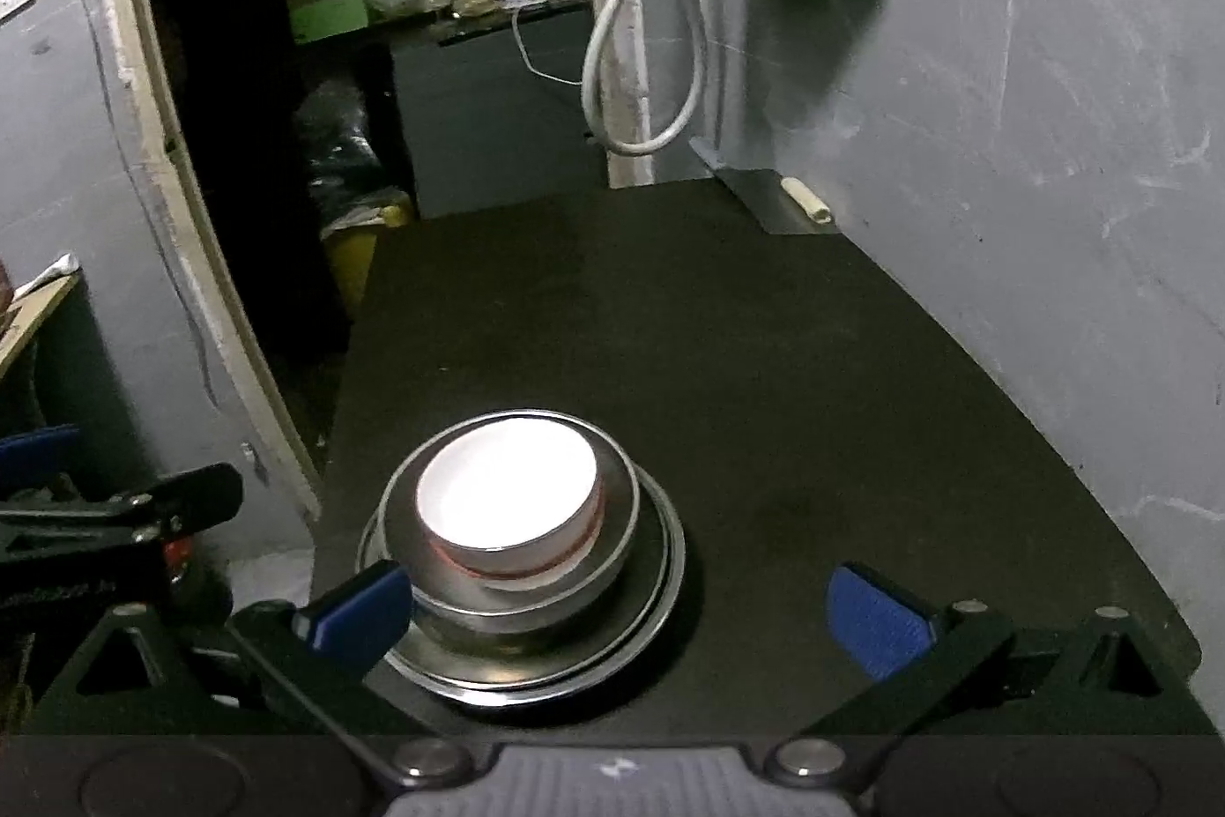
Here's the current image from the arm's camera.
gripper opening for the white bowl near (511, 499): 3 in.
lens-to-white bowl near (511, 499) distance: 11 in.
